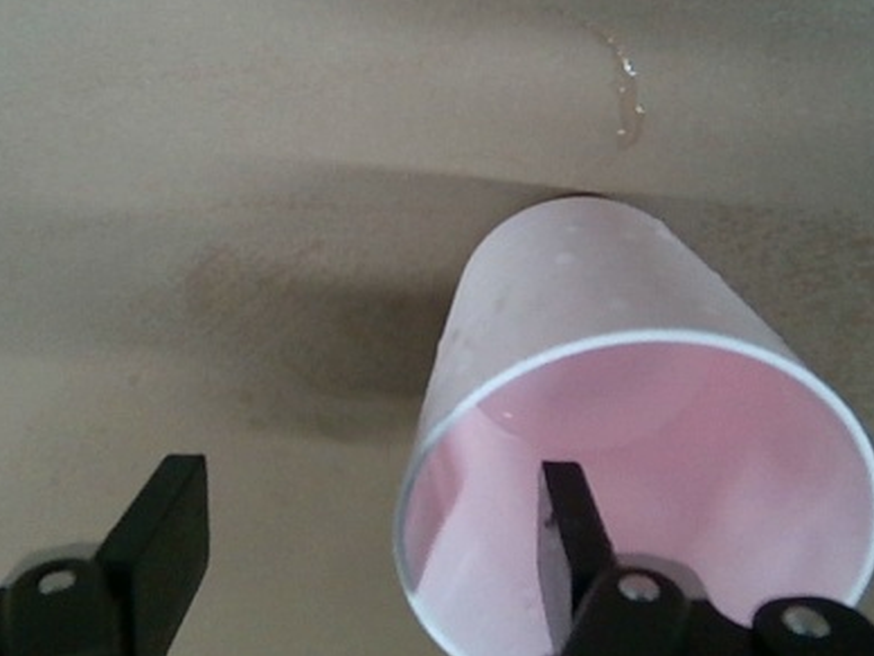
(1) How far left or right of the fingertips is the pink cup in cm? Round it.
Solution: Right: 7 cm.
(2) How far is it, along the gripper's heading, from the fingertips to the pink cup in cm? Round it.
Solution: 1 cm.
